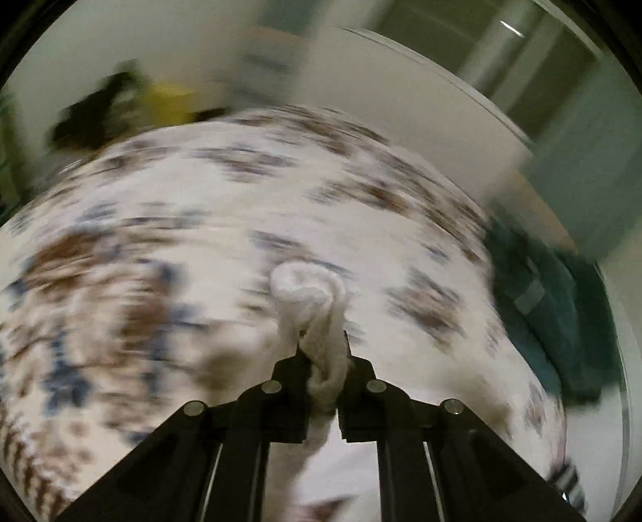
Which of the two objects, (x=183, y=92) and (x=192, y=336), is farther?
(x=183, y=92)

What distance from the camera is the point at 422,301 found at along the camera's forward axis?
0.531m

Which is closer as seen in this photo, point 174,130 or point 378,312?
point 378,312

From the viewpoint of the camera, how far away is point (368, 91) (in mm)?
1284

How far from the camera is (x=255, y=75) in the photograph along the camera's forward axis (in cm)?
135.9

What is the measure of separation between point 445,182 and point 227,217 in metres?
1.078

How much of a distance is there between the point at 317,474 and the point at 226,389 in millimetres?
163

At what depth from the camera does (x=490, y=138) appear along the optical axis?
109.2 cm

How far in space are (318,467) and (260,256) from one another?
1.107 ft

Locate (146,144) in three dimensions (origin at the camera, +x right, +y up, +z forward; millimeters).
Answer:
(-446, 306, 483)

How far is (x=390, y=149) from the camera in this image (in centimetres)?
106.5

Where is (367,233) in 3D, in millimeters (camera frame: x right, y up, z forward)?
(110, 64, 589)

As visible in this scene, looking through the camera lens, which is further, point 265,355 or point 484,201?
point 484,201

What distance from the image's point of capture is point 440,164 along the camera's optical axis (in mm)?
1322

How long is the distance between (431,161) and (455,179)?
179 mm

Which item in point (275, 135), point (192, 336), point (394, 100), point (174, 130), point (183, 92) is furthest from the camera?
point (394, 100)

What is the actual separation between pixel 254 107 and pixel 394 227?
1482 mm

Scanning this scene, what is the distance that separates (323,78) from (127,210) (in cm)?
153.5

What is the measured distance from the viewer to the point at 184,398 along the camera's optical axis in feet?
0.779

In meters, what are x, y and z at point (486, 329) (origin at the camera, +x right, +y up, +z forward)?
(0.468, -0.189, 0.580)

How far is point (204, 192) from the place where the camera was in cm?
45.3

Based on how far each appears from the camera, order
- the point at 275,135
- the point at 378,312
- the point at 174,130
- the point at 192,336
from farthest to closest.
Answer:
the point at 275,135 > the point at 174,130 > the point at 378,312 > the point at 192,336

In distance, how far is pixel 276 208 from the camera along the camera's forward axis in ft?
1.670
